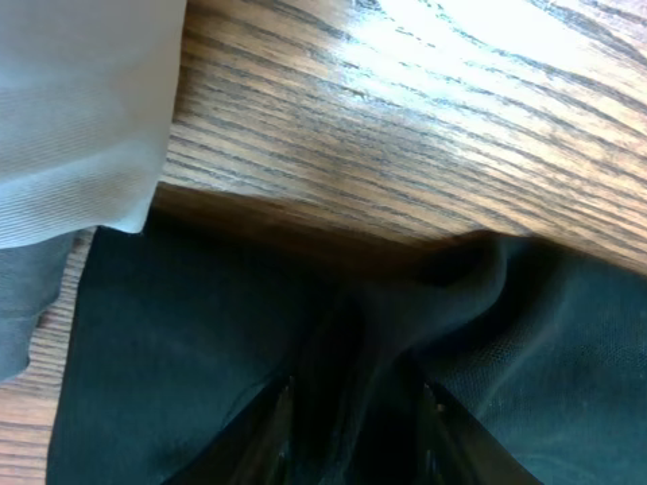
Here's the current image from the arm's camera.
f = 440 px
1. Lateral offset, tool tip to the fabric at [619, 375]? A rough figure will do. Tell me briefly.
9 centimeters to the right or so.
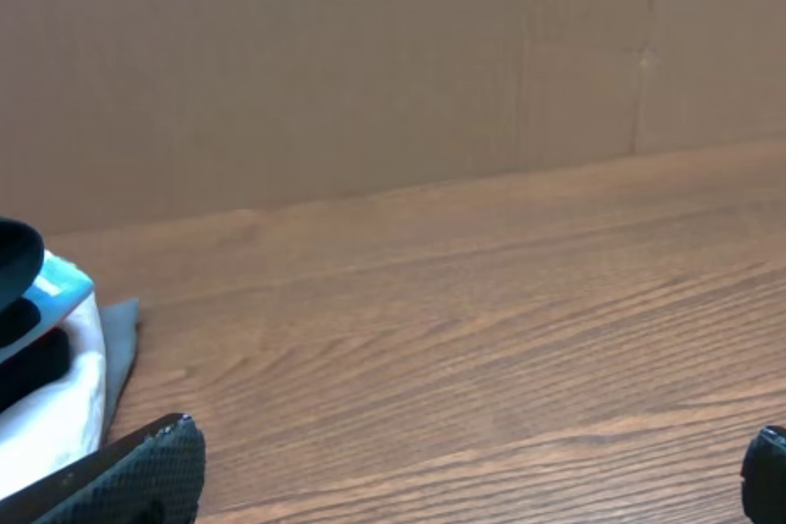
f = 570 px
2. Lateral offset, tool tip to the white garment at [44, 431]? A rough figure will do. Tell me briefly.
21 centimeters to the left or so.
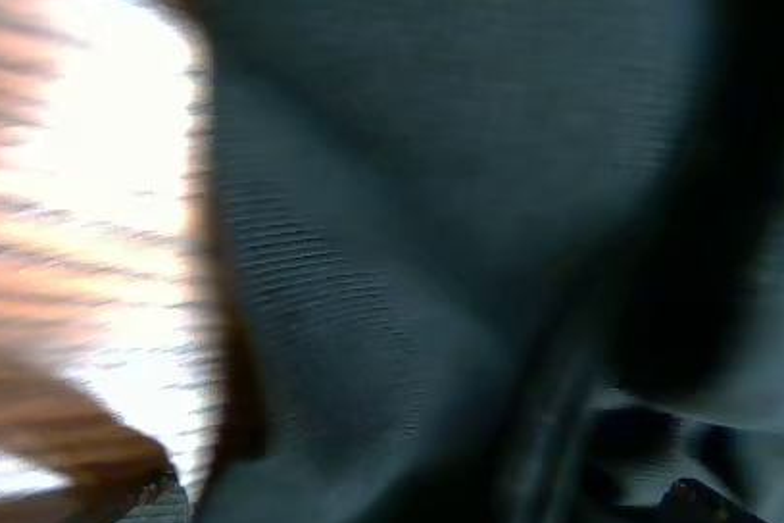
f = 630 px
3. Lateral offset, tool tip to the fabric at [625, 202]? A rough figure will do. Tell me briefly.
4 centimeters to the right or so.
